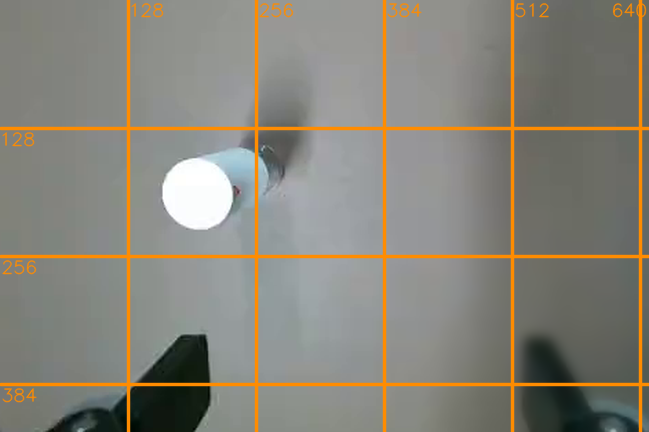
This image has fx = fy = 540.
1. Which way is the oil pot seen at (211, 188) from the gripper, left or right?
left
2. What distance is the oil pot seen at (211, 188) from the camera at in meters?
~0.442 metres
